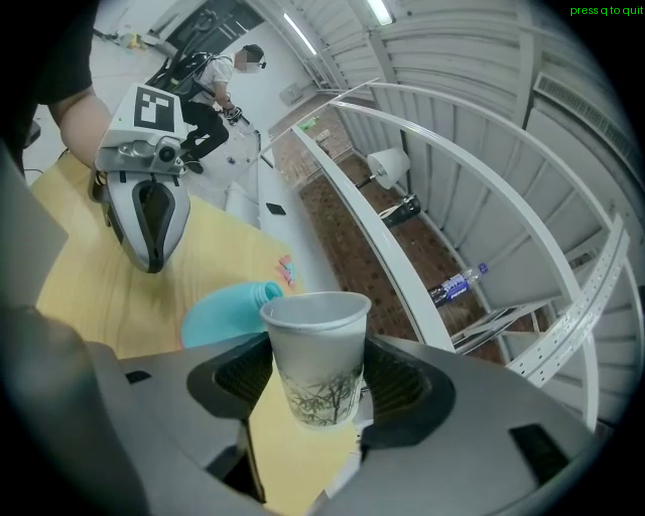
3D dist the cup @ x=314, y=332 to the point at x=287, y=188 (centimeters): 147.1
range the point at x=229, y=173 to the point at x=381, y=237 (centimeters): 215.9
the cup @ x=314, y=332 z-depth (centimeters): 6.5
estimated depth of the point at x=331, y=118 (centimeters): 221.9
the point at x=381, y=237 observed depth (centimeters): 40.1
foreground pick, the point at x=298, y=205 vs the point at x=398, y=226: point at x=398, y=226
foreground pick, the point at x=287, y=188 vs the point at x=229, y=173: point at x=287, y=188
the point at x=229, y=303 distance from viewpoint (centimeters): 11.6
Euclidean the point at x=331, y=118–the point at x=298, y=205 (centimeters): 231.4
